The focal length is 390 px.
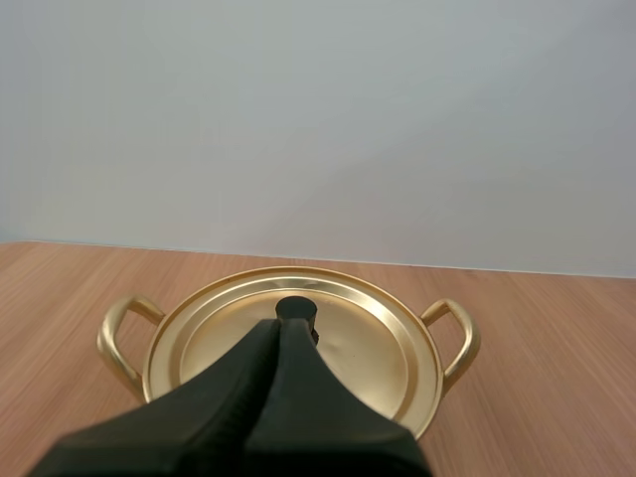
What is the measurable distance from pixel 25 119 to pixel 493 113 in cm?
45.4

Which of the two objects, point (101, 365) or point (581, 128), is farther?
point (581, 128)

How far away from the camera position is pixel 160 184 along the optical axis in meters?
0.404

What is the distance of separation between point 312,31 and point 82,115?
0.762ft

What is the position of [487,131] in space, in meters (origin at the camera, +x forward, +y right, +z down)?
(0.385, 0.162, -0.106)

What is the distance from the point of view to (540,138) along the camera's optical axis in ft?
1.279

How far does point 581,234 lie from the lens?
17.51 inches

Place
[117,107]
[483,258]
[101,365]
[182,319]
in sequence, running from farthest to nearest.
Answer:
[483,258]
[117,107]
[101,365]
[182,319]

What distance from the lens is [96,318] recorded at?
0.340 m

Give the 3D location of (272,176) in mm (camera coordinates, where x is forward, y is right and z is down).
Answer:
(402, -54, -64)

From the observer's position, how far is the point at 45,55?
1.117 feet

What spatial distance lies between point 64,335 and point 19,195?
0.621 ft

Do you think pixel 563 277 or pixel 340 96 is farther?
pixel 563 277

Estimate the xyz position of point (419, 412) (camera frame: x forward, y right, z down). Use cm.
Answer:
(19.3, 4.8, 8.8)

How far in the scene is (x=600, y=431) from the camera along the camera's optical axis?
27.6cm

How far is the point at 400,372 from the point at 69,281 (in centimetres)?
34.0

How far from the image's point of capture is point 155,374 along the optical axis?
0.199m

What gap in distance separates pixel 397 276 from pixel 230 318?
0.232 metres

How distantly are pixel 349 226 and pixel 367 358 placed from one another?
22.4 cm

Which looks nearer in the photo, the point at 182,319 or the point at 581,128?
the point at 182,319

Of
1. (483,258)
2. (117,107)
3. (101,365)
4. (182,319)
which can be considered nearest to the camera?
(182,319)

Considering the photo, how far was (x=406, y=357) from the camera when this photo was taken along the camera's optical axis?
233 millimetres

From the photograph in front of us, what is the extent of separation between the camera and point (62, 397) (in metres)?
0.268
